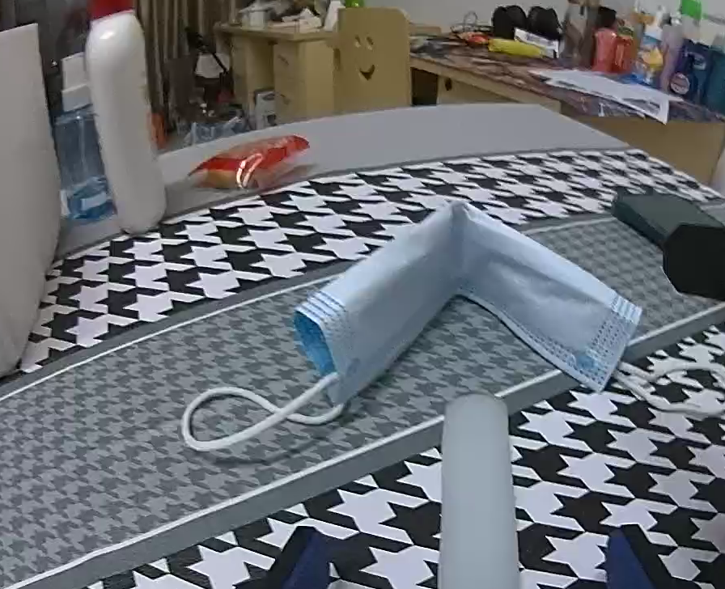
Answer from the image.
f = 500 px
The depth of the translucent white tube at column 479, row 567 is 11.6 centimetres.
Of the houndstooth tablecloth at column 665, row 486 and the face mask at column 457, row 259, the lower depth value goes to the houndstooth tablecloth.
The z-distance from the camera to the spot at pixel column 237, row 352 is 20.8 centimetres.
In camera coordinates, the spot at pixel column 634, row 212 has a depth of 29.3 centimetres.
